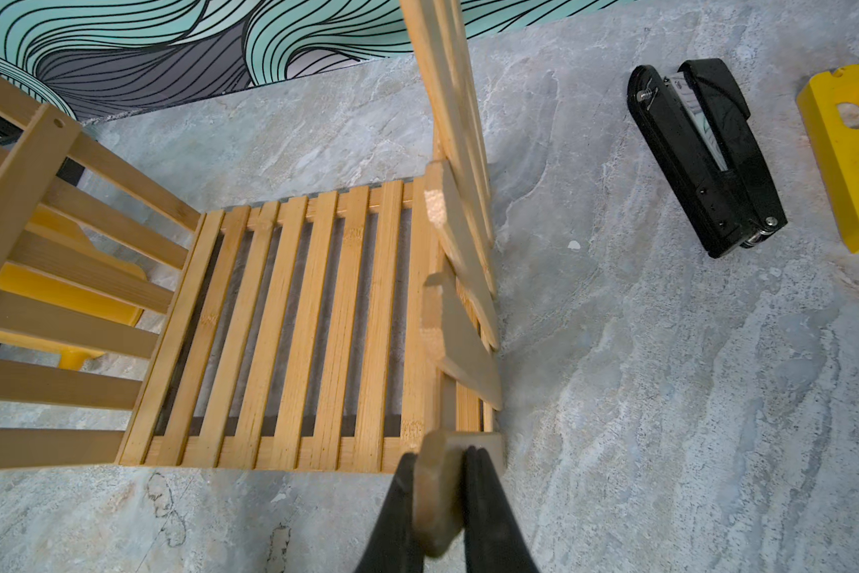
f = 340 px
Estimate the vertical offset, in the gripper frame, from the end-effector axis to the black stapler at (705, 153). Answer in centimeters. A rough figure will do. up by 5
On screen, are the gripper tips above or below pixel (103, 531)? above
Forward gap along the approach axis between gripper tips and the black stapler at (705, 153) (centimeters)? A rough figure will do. 18
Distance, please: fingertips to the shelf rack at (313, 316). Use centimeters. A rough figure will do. 19
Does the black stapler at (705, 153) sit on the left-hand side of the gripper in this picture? nope
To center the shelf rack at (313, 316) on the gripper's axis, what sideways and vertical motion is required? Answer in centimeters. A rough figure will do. left by 10; down by 5
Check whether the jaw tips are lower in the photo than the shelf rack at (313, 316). yep
